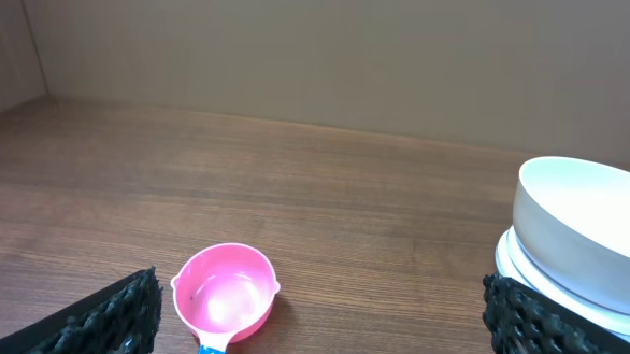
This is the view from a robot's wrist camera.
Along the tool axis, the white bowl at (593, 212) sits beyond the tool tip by 23 cm.
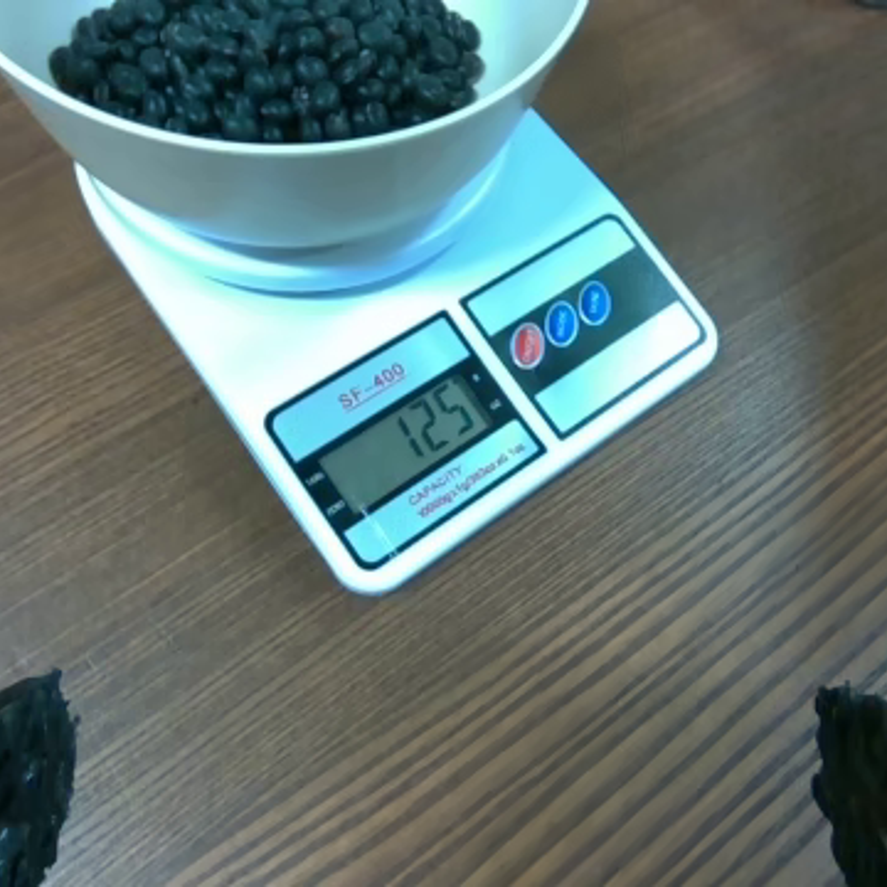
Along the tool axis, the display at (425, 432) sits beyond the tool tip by 15 cm.
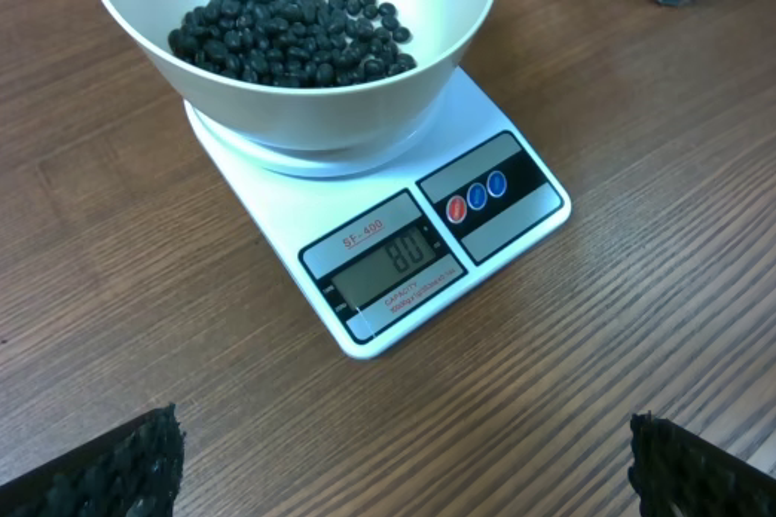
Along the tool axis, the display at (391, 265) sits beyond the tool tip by 15 cm.
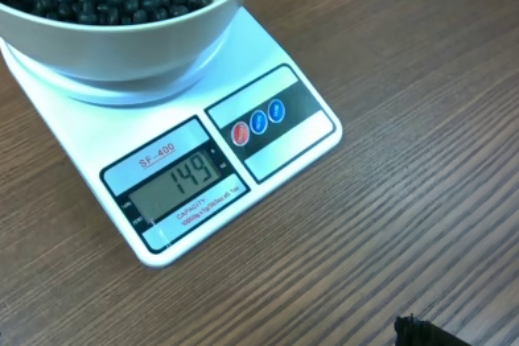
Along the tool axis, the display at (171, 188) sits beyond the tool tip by 14 cm.
